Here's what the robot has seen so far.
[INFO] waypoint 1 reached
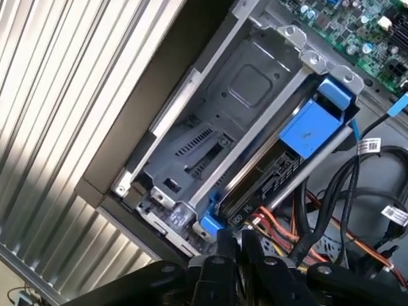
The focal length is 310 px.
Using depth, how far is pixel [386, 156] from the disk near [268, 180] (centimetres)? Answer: It comes to 18.2cm.
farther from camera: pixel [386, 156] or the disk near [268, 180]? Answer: Pixel [386, 156], it's more distant.
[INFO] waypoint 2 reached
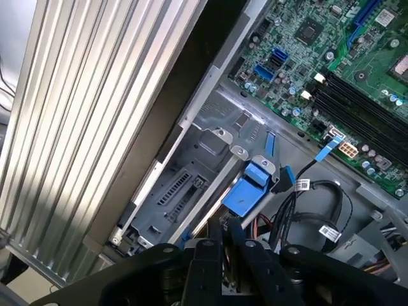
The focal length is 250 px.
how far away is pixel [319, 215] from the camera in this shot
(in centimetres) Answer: 31.3cm or so.
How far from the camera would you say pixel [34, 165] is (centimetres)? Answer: 46.0cm from the camera.
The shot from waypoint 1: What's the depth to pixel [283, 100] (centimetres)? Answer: Its depth is about 16.7cm.
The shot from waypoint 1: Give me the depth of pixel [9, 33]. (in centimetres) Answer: It's 40.2cm away.
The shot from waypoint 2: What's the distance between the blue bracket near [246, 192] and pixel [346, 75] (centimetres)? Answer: About 18.4cm, straight-line.
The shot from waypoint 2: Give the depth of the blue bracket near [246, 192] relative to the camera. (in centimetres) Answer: The blue bracket near [246, 192] sits about 18.4cm away.
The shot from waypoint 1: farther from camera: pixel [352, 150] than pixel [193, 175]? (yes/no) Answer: yes
